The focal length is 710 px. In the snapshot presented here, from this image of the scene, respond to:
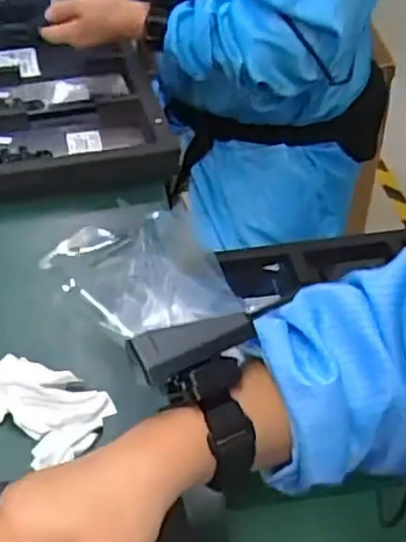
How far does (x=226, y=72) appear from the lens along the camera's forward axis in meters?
0.84

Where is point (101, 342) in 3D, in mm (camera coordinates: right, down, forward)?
(-82, 58, 568)

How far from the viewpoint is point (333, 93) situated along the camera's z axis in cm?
95.0

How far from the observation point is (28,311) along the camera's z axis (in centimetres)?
60.0

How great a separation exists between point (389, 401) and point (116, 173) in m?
0.43

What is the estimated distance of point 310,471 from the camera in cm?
39.8

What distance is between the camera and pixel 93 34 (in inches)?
33.83

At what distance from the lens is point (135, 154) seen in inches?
29.35

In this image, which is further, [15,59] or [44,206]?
[15,59]

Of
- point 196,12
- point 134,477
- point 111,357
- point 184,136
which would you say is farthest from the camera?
point 184,136

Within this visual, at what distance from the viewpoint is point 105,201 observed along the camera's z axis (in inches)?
29.29

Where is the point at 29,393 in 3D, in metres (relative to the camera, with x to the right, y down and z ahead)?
(-0.126, 0.089, 0.508)

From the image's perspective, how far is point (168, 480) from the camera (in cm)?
37.2

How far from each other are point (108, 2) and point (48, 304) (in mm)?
399

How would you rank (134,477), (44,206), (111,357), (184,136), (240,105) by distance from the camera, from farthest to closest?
(184,136) > (240,105) > (44,206) > (111,357) > (134,477)

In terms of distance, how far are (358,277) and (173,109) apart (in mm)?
689

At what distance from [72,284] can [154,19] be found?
38.0 cm

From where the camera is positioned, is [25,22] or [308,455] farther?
[25,22]

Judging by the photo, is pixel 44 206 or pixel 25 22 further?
pixel 25 22

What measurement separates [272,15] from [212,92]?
13.7cm

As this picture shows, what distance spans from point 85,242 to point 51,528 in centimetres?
36.4

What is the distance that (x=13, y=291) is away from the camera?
0.62 m

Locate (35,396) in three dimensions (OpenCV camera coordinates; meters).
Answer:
(-0.122, 0.091, 0.506)
